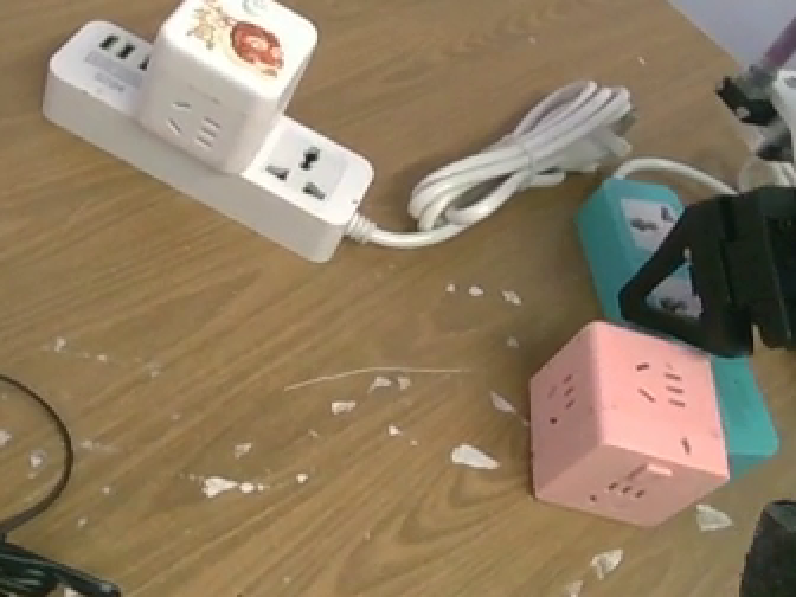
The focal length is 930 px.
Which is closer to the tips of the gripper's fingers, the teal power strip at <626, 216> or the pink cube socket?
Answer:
The pink cube socket
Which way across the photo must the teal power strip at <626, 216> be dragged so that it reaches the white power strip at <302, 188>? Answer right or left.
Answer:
Left
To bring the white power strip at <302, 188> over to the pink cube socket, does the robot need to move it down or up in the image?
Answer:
Down
